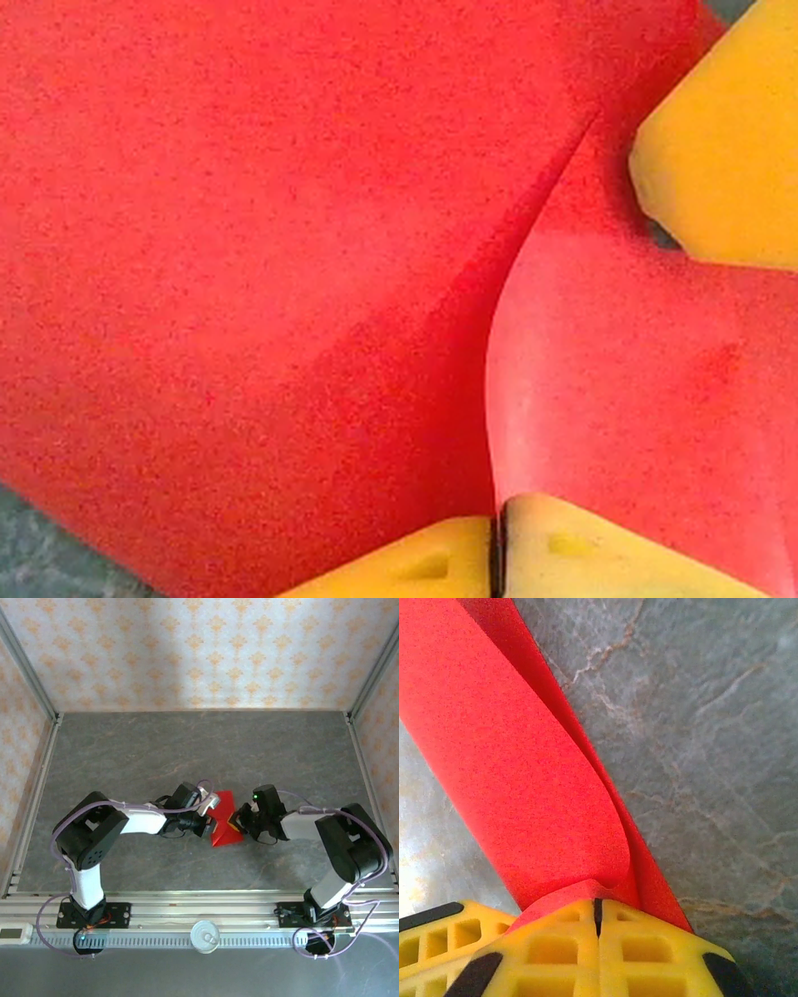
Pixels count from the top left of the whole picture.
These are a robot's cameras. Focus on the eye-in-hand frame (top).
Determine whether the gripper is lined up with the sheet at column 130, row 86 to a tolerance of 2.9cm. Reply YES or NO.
NO
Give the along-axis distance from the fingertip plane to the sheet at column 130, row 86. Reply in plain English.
The forward offset of the sheet at column 130, row 86 from the gripper's fingertips along the approach axis is 1.2cm.
